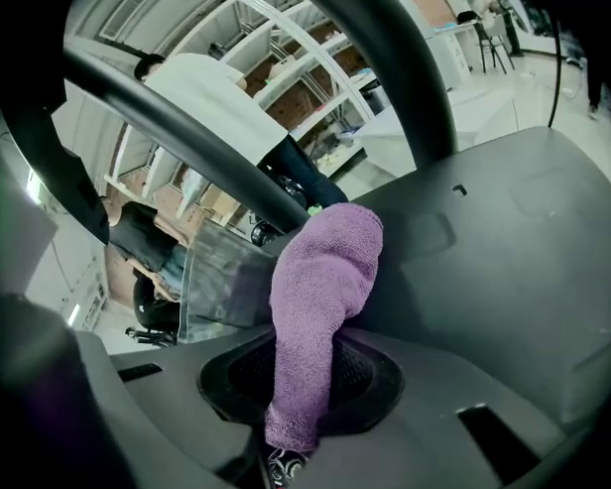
From this vantage point, how far off is the point at (407, 212)? Reply in plain English. -> The z-distance from the camera to the point at (407, 212) is 10.3cm.
What's the distance to the point at (427, 245) from the camera position? Reply in plain English. -> From the lens, the point at (427, 245) is about 8.2cm away.
Is the point at (306, 185) further away from the camera than the point at (440, 198)? Write 1 for yes and 0 for no. -> 1
Checking: how far is the point at (358, 166) from my camera right now? Reply in plain English. -> The photo places the point at (358, 166) at a depth of 134.6cm.
I'm wondering how far the point at (272, 188) is from the point at (306, 185). Reply in plain English. -> The point at (306, 185) and the point at (272, 188) are 64.5cm apart.
Compute the depth of the point at (178, 214) in camera coordinates. Reply in plain English. -> The distance between the lens and the point at (178, 214) is 123.8cm.
